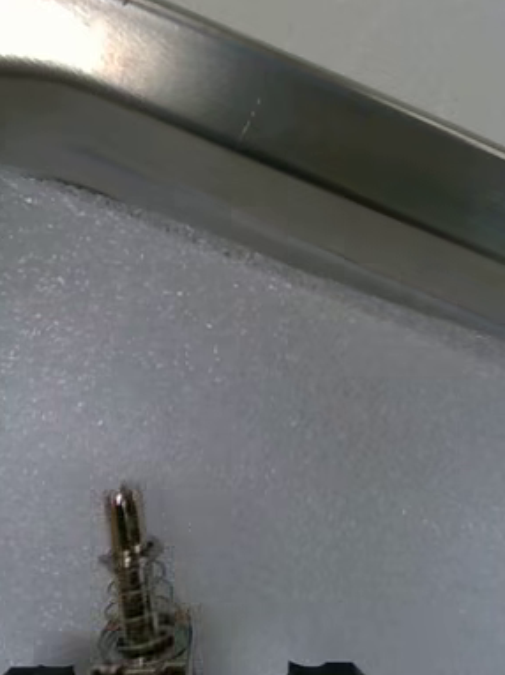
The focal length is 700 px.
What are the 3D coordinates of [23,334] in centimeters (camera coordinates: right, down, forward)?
(-3.4, 0.0, 10.1)

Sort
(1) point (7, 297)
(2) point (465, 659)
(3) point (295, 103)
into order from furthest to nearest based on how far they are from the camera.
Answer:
(2) point (465, 659) → (1) point (7, 297) → (3) point (295, 103)

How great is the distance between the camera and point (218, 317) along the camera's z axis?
10.6 centimetres

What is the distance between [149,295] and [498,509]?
68 millimetres

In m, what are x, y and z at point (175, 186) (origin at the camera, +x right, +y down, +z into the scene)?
(-0.010, -0.020, 0.092)

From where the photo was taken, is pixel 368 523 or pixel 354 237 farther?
pixel 368 523

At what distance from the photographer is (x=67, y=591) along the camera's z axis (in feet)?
0.350

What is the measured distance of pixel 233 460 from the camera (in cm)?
10.9

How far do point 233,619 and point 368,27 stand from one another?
95 millimetres

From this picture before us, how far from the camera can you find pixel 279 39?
10.5cm

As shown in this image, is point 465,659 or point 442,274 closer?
point 442,274

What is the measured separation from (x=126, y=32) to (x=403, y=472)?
0.257 ft

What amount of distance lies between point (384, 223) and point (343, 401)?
1.39 inches

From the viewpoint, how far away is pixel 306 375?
0.110 meters

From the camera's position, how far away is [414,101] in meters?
0.111

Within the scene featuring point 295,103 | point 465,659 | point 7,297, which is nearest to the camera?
point 295,103

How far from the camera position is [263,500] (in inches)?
4.38

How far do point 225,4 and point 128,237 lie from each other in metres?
0.037

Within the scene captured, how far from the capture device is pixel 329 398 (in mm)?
111

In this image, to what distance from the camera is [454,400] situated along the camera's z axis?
0.379 ft

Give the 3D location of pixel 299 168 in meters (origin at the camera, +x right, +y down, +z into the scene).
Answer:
(0.005, -0.019, 0.080)

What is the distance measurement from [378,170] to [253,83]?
0.017 m
